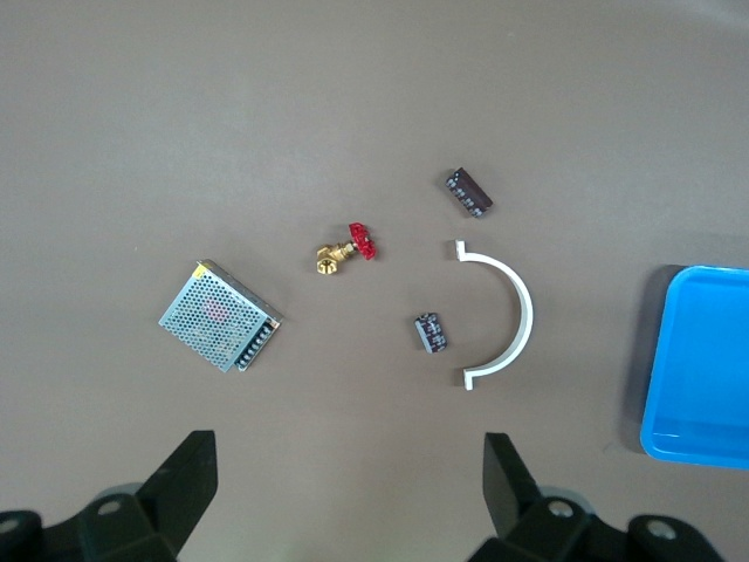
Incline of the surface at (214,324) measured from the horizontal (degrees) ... 6
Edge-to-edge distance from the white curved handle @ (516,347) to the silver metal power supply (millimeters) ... 235
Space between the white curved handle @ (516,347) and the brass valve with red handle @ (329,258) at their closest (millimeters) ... 102
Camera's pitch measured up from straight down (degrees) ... 7
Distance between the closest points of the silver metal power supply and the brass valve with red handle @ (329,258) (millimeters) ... 77
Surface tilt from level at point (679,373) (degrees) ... 1
